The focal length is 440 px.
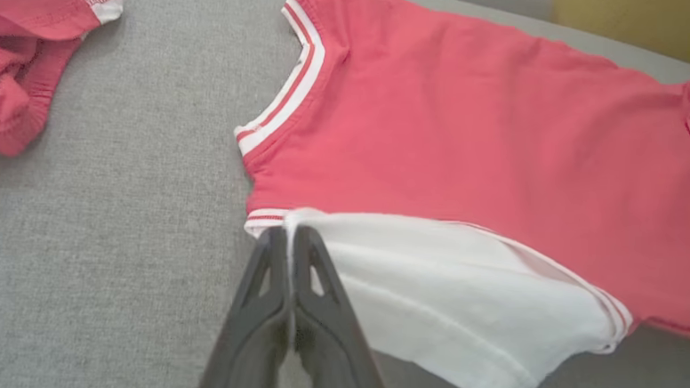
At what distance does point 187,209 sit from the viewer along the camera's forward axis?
0.698ft

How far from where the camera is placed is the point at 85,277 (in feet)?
0.591

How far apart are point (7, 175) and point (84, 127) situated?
46mm

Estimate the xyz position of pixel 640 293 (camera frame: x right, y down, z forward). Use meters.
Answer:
(0.163, 0.055, 0.257)

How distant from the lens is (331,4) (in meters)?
0.320

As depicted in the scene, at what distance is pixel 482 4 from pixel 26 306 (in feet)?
2.216

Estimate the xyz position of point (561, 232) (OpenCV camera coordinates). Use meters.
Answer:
(0.127, 0.023, 0.272)

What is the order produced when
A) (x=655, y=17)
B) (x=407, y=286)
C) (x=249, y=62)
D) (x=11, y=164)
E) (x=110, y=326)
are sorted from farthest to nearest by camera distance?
(x=655, y=17)
(x=249, y=62)
(x=11, y=164)
(x=110, y=326)
(x=407, y=286)

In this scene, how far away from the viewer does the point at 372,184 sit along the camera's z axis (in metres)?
0.246

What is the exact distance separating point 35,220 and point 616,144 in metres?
0.390

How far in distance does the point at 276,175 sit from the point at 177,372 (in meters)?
0.109

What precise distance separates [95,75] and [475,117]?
0.244 meters

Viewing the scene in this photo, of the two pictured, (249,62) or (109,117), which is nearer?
(109,117)

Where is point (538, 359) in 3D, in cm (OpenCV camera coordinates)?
(6.4, 5.5, 15.1)

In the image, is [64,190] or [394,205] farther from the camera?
[394,205]

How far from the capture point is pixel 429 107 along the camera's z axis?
0.973 feet

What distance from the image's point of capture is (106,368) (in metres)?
0.166

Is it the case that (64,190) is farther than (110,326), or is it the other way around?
(64,190)

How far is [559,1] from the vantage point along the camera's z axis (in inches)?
29.63

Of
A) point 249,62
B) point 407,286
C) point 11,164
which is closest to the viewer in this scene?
point 407,286

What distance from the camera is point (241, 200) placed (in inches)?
8.90

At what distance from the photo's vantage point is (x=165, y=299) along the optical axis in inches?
7.38

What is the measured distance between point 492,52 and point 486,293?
27.0 cm
